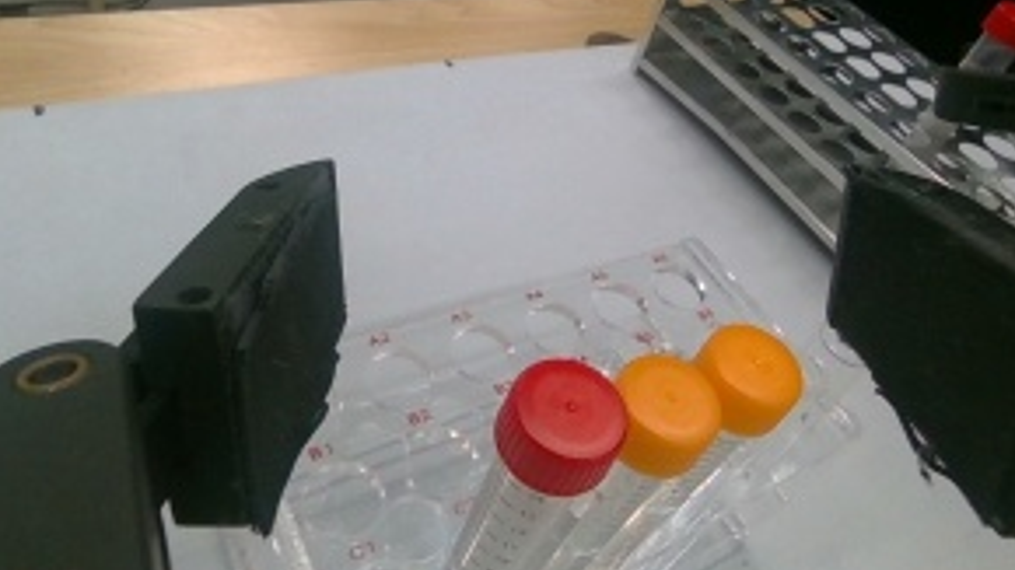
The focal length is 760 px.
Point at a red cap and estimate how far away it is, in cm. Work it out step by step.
Pixel: (558, 421)
Edges: (530, 488), (590, 369)
Span in the image = √((590 - 530)² + (488 - 369)²) = 133 px
Physical span ≈ 2.2 cm
Depth = focal length · physical span / span in the image = 760 · 2.2 / 133 = 12.6 cm
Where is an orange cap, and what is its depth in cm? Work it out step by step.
Pixel: (743, 361)
Edges: (732, 328), (775, 423)
Span in the image = √((775 - 732)² + (423 - 328)²) = 104 px
Physical span ≈ 2.0 cm
Depth = focal length · physical span / span in the image = 760 · 2.0 / 104 = 14.6 cm
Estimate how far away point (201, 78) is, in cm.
39.4
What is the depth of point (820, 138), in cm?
37.7
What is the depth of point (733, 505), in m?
0.187
